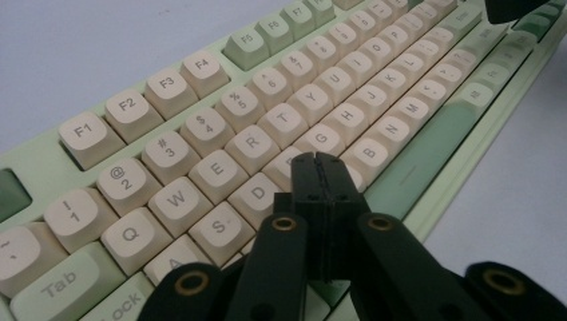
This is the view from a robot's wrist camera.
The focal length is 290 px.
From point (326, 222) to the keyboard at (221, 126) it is 7.0 cm.
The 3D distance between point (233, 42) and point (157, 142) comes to 6.6 cm.
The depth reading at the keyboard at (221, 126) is 12.3 cm.
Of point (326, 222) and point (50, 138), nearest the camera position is point (326, 222).
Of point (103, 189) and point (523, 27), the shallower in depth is point (103, 189).
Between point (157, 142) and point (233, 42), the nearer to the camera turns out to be point (157, 142).
